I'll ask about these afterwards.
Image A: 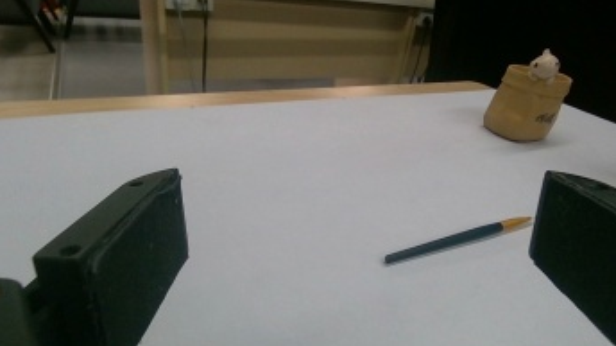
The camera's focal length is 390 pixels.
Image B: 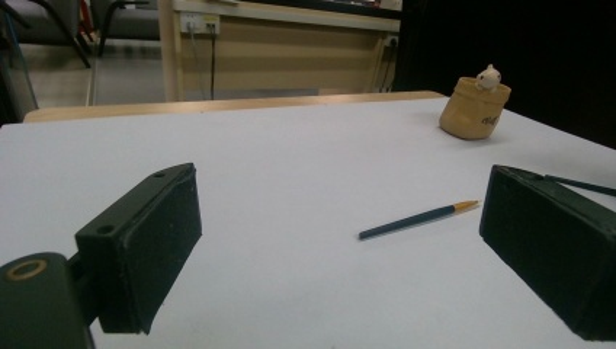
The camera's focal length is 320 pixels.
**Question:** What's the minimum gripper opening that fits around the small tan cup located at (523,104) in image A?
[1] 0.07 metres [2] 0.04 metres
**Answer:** 1

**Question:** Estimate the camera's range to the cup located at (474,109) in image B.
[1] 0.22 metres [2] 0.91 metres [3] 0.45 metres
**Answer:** 3

